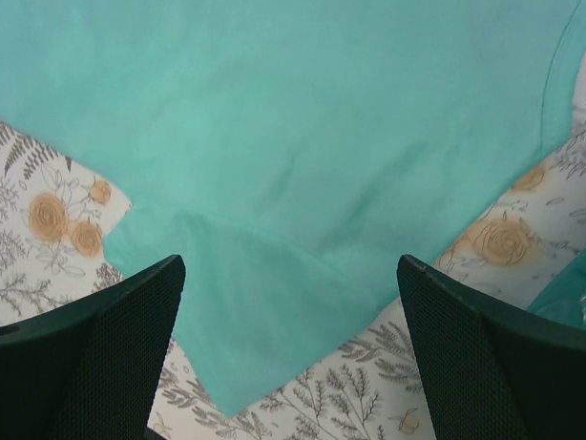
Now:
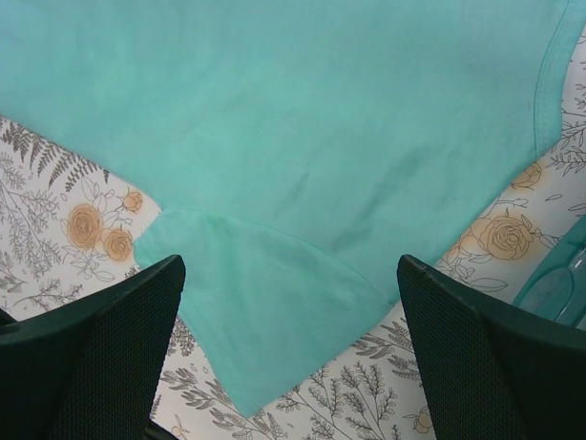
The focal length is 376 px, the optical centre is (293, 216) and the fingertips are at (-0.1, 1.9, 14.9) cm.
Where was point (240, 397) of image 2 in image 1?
[222, 397]
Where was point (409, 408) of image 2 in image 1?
[395, 409]
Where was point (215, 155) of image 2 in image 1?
[188, 145]
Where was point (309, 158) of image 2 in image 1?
[294, 151]
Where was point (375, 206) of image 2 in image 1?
[365, 206]
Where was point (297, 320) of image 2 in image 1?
[281, 322]
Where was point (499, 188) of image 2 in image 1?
[499, 190]
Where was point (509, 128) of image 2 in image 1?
[514, 125]
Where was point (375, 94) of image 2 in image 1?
[368, 80]
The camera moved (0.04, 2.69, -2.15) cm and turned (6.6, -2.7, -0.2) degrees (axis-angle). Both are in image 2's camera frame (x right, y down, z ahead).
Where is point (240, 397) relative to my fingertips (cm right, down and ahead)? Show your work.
Same point in image 1: (222, 397)
Lens distortion: small
Without the rotation = (222, 397) rotated by (-6.6, 2.7, 0.2) degrees = (235, 452)
Disparity in y = 452 - 397 = 55 px
Pixels from centre = 452 - 216 = 236 px
Depth = (focal length · move down - pixels from centre · move ahead) / disparity = (376 · 2.69 - 236 · (-2.15)) / 55 = (1011.44 - (-507.4)) / 55 = 1518.84 / 55 = 27.6 cm
Right of the camera = (x - centre x) · depth / focal length = (240 - 293) · 27.6 / 376 = -3.9 cm
Down from the camera = (y - centre y) · depth / focal length = (397 - 216) · 27.6 / 376 = 13.3 cm
From the fingertips = (right, down, depth) - fingertips = (-3.9, 13.3, 27.6) - (-0.1, 1.9, 14.9) = (-3.8, 11.4, 12.7) cm
Between the fingers? no
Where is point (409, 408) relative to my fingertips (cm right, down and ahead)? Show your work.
Same point in image 1: (395, 409)
Lens distortion: small
Without the rotation = (395, 409) rotated by (-6.6, 2.7, 0.2) degrees = (422, 471)
Disparity in y = 471 - 408 = 63 px
Pixels from centre = 471 - 216 = 255 px
Depth = (focal length · move down - pixels from centre · move ahead) / disparity = (376 · 2.69 - 255 · (-2.15)) / 63 = (1011.44 - (-548.25)) / 63 = 1559.69 / 63 = 24.8 cm
Right of the camera ≈ 7.8 cm
Down from the camera ≈ 12.8 cm
From the fingertips = (right, down, depth) - fingertips = (7.8, 12.8, 24.8) - (-0.1, 1.9, 14.9) = (7.9, 10.9, 9.9) cm
Between the fingers? no
